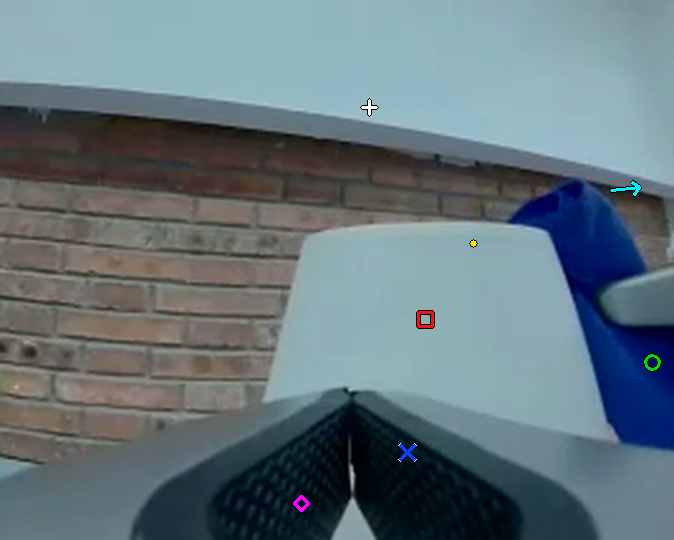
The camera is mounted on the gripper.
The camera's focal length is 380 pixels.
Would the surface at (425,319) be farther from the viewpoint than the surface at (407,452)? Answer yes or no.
Yes
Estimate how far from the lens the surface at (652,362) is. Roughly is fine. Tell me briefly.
175 mm or so.
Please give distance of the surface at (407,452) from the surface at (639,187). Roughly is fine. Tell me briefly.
Somewhere around 1367 mm.
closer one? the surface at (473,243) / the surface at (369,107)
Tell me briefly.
Going with the surface at (473,243).
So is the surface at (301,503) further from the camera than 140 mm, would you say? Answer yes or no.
No
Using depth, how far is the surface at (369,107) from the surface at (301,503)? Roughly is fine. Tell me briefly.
It comes to 719 mm.
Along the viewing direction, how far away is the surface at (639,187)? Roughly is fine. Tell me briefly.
The depth is 1017 mm.
